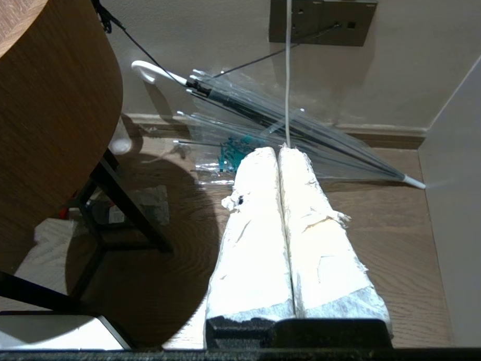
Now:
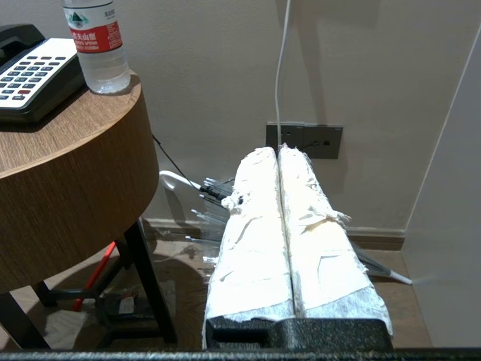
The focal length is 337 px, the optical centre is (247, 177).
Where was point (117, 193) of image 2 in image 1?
[53, 144]
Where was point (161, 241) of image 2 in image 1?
[147, 138]
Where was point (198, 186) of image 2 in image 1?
[183, 81]
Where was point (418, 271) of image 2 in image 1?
[433, 175]
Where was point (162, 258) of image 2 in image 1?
[150, 158]
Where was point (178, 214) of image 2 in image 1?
[163, 109]
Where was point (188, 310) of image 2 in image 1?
[183, 218]
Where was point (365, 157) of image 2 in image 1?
[399, 44]
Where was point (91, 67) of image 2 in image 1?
out of view
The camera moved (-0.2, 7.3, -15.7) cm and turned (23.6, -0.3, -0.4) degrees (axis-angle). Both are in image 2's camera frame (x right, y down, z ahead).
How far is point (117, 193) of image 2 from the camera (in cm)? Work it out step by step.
Match in image 1: (53, 144)
Lens distortion: small
Without the rotation = (53, 144) rotated by (-23.6, 0.3, 0.4) degrees = (46, 285)
Shift in y = 285 - 193 = 92 px
Pixels from centre = 285 - 177 = 108 px
Depth = (focal length * move down - pixels from centre * move ahead) / shift = (337 * 7.3 - 108 * (-15.7)) / 92 = (2460.1 - (-1695.6)) / 92 = 4155.7 / 92 = 45.2 cm
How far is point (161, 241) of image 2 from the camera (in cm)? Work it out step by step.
Match in image 1: (147, 138)
Lens distortion: small
Without the rotation = (147, 138) rotated by (-23.6, 0.3, 0.4) degrees = (145, 279)
Shift in y = 279 - 241 = 38 px
Pixels from centre = 279 - 177 = 102 px
Depth = (focal length * move down - pixels from centre * move ahead) / shift = (337 * 7.3 - 102 * (-15.7)) / 38 = (2460.1 - (-1601.4)) / 38 = 4061.5 / 38 = 106.9 cm
